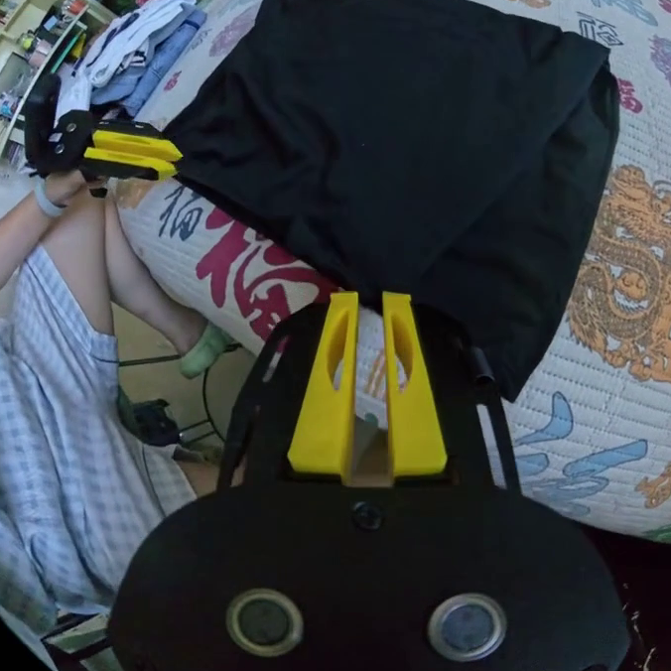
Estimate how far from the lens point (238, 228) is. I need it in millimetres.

222 mm or so.

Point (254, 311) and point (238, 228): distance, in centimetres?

About 7.2 cm, straight-line.

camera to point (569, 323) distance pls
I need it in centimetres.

Depth: 12.6 cm.

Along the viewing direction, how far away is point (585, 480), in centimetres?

Roughly 12.7 cm from the viewpoint.

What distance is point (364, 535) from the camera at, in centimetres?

Roughly 4.6 cm.

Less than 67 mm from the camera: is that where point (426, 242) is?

no

